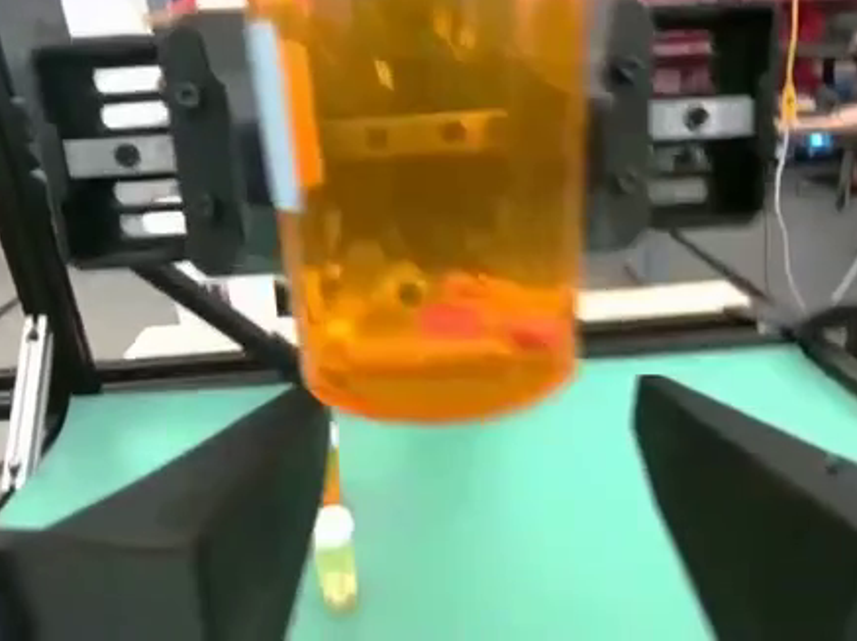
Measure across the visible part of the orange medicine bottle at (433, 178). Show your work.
True span ≈ 4.5 cm
Endpoints: (269, 178), (583, 178)
Span in the image = 583 - 269 = 314 px
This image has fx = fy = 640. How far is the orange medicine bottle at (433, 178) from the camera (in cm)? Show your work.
Distance = focal length · true span / span in the image = 640 · 4.5 / 314 = 9.2 cm
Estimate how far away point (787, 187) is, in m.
4.056
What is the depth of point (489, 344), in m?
0.095
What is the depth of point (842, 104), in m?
2.536
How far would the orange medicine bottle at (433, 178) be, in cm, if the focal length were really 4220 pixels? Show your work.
Distance = focal length · true span / span in the image = 4220 · 4.5 / 314 = 60.5 cm
